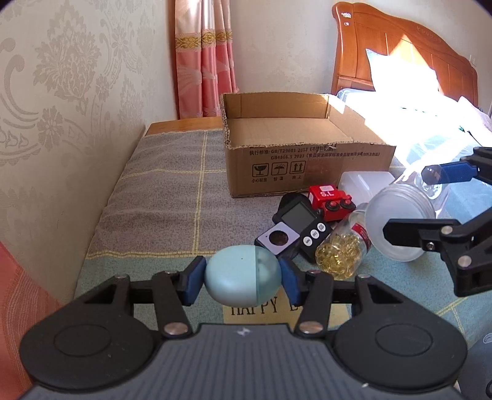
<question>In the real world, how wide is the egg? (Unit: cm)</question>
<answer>Roughly 4.7 centimetres</answer>
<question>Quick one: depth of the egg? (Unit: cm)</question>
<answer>Roughly 13.0 centimetres</answer>
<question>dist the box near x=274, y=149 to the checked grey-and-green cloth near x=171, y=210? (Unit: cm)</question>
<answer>Roughly 15.1 centimetres</answer>
